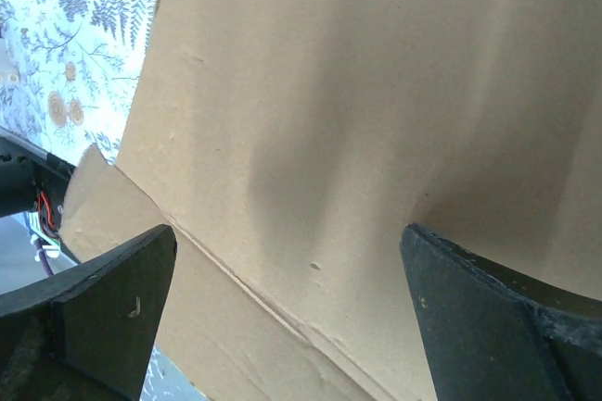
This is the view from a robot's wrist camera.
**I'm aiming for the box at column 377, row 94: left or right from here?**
Right.

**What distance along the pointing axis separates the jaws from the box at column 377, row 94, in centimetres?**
Approx. 3.8 centimetres.

